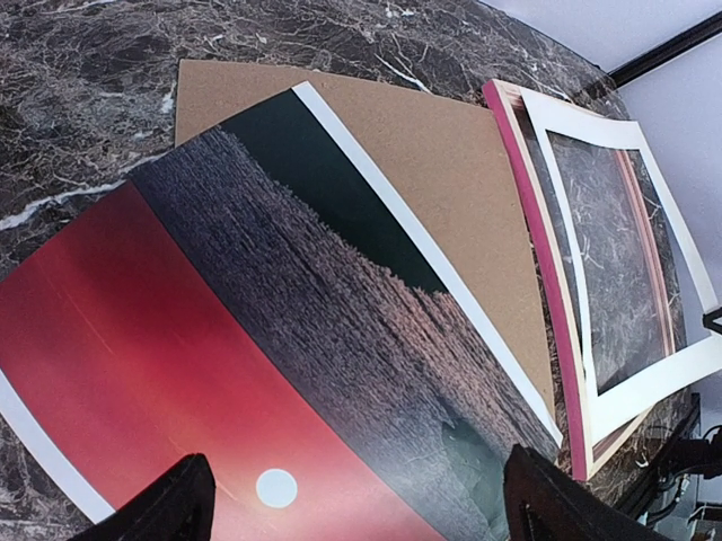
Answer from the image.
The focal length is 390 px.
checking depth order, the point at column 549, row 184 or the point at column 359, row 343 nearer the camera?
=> The point at column 359, row 343
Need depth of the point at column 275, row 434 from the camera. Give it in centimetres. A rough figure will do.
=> 21 centimetres
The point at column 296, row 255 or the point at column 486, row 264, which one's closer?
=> The point at column 296, row 255
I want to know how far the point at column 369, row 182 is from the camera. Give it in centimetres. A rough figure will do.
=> 27 centimetres
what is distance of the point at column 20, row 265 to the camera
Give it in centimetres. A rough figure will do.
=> 16 centimetres
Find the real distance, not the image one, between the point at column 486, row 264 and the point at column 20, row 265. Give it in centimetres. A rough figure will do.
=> 34 centimetres
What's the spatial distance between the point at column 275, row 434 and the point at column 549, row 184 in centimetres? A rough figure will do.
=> 38 centimetres
